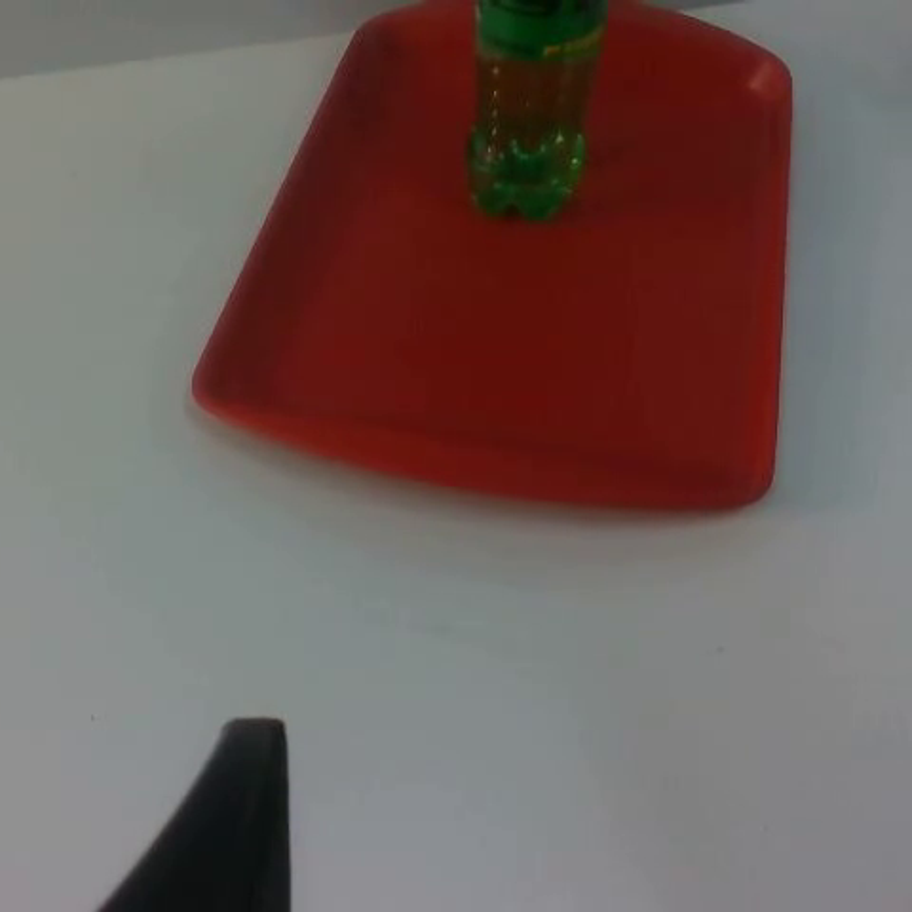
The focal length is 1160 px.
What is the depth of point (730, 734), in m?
0.42
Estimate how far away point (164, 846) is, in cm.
9.0
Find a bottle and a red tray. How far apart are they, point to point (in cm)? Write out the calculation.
Bottle: at (538, 46), depth ≈ 52.8 cm
Red tray: at (584, 356), depth ≈ 54.4 cm
Offset in the image plane ≈ 14.0 cm
Depth offset = 54.4 - 52.8 = 1.6 cm
Total distance = √(offset in the image plane² + depth offset²) = √(14.0² + 1.6²) = 14.1 cm
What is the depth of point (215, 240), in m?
0.61
